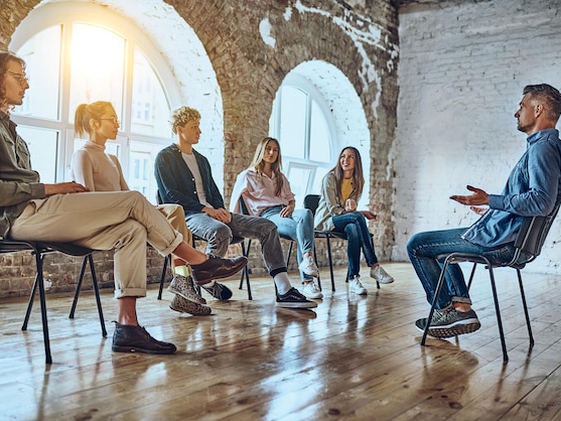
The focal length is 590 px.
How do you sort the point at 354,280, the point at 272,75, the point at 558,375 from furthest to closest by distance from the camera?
the point at 272,75 → the point at 354,280 → the point at 558,375

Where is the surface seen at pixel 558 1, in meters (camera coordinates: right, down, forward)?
(3.16, -2.38, 6.79)

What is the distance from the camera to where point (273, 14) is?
5910 mm

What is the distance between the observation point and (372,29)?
7.35m

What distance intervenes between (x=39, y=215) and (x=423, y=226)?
19.7 feet

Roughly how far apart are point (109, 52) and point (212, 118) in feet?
3.58

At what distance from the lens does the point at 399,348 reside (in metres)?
2.65

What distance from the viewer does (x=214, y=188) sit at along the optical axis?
3955mm

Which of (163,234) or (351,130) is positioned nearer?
(163,234)

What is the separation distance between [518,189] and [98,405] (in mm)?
1943

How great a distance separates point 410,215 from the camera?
25.2ft

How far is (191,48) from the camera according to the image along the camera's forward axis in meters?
5.30

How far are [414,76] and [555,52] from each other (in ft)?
5.46

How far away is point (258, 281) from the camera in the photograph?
5.10 metres

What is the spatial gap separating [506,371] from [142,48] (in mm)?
4162

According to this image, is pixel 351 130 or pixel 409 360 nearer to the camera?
pixel 409 360

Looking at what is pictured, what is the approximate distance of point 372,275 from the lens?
4.68m

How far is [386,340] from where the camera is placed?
2814 millimetres

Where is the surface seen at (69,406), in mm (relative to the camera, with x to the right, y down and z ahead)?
(-619, 576, 1734)

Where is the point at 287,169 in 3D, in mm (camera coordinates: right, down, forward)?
(82, -478, 6939)

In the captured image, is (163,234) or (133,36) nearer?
(163,234)

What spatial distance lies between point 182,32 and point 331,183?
1.88 metres

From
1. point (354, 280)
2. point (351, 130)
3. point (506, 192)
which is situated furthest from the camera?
point (351, 130)
